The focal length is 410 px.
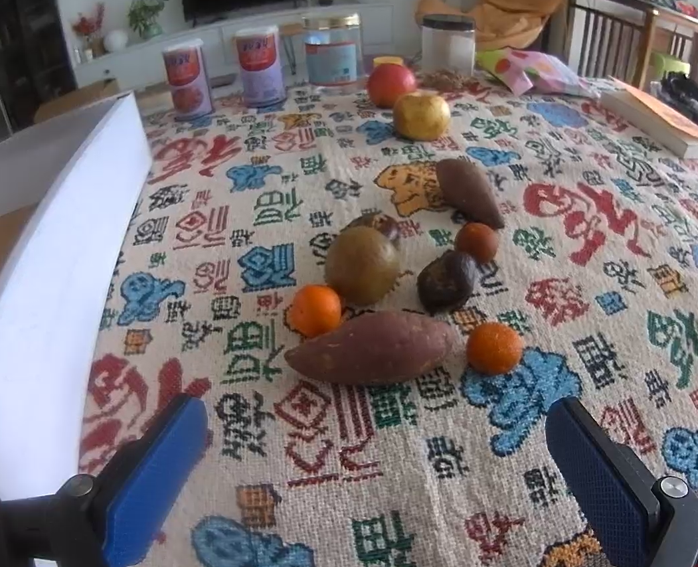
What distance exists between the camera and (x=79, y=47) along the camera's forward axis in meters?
2.215

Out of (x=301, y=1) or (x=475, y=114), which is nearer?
(x=475, y=114)

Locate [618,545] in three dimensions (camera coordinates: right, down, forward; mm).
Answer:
(56, 56, 59)

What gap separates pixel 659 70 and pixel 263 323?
2.301 meters

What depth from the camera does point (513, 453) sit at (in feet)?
0.628

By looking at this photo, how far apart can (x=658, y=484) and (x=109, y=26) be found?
3.442 metres

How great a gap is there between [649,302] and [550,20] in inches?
102.52

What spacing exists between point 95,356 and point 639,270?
1.424 ft

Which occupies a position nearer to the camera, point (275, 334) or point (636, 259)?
point (275, 334)

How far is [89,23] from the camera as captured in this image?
2131 mm

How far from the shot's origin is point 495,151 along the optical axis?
427mm

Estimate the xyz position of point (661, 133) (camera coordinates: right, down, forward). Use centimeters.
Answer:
(46.5, -22.8, 45.3)

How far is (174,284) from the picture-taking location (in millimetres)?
306

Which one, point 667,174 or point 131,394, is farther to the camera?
point 667,174

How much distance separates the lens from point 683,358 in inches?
8.48

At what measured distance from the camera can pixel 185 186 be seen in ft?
1.367

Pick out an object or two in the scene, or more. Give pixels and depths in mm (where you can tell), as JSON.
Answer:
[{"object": "dark wrinkled fruit", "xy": [448, 279], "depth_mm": 252}, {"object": "book", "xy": [667, 120], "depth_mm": 438}, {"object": "white open box", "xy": [14, 267]}, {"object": "large sweet potato", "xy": [372, 348], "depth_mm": 213}, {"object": "green-brown round fruit", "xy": [361, 263], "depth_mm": 254}, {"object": "patterned tablecloth", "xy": [446, 473], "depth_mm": 189}]

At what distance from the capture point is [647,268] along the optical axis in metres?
0.280
